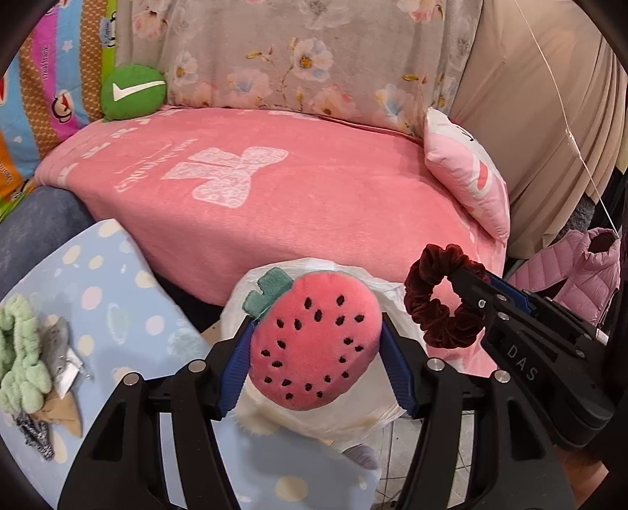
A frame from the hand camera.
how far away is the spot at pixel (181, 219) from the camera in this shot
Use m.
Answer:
0.374 m
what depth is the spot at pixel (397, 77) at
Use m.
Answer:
0.648 m
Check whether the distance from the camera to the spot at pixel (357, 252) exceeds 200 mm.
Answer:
Yes
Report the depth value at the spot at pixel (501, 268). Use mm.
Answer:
632 mm
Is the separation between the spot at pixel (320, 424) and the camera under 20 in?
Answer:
Yes
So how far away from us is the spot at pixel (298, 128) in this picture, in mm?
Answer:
713 mm
